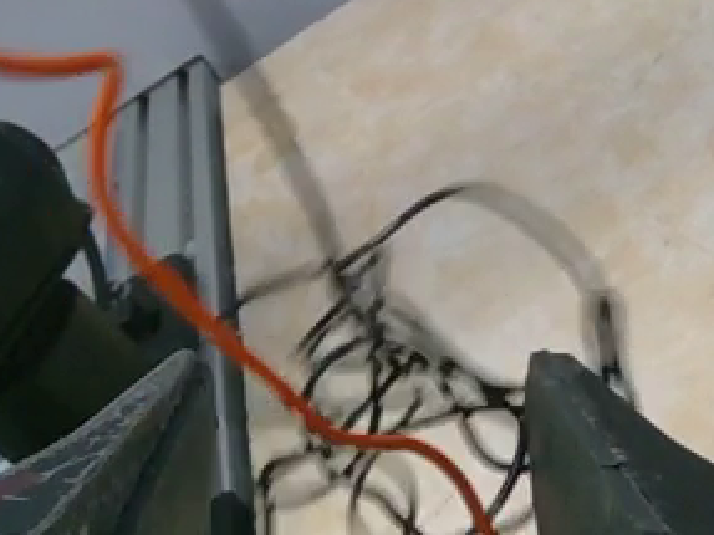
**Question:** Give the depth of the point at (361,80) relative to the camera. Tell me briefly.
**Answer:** Looks like 53.5 cm.

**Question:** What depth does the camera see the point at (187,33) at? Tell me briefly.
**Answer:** Roughly 66.2 cm.

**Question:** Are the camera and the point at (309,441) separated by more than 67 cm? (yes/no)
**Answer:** No

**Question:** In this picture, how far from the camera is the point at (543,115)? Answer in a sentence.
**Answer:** I'd say 42.8 cm.

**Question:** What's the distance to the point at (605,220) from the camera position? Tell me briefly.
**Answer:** About 36.4 cm from the camera.

